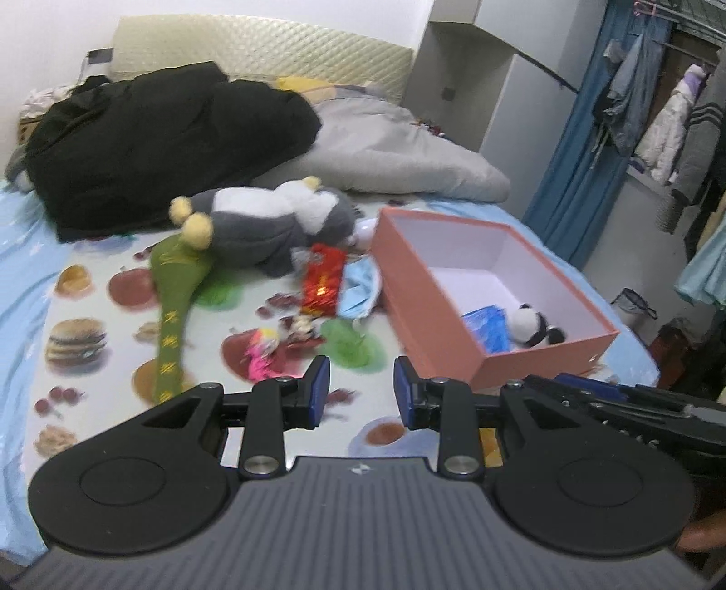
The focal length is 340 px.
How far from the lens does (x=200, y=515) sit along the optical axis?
42mm

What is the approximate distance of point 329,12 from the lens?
152.1cm

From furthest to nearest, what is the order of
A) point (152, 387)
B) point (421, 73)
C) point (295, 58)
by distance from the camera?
1. point (421, 73)
2. point (295, 58)
3. point (152, 387)

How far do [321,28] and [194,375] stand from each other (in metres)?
1.981

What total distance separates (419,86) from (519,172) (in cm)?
92.6

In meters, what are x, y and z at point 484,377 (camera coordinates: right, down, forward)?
(0.131, 0.098, 0.338)

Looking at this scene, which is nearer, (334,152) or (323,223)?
(323,223)

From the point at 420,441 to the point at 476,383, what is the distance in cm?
9.2

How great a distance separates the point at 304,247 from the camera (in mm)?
557

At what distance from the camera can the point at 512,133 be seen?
1.910 metres

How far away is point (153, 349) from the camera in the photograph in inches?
13.96

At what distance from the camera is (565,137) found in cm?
202.0

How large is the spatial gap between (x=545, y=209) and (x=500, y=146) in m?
0.714

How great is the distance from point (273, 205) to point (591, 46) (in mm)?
2604

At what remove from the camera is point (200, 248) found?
436 millimetres

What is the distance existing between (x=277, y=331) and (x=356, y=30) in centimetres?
201.7

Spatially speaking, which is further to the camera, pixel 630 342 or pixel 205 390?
pixel 630 342

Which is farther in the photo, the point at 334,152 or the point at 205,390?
the point at 334,152

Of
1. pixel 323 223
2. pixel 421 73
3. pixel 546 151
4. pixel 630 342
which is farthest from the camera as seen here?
pixel 546 151

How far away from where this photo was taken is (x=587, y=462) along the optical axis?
52mm

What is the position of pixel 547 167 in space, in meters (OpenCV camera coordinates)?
(1.415, -0.899, 2.206)

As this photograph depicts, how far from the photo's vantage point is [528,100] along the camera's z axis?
5.806 ft

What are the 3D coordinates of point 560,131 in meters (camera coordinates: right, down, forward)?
(1.472, -1.139, 2.017)
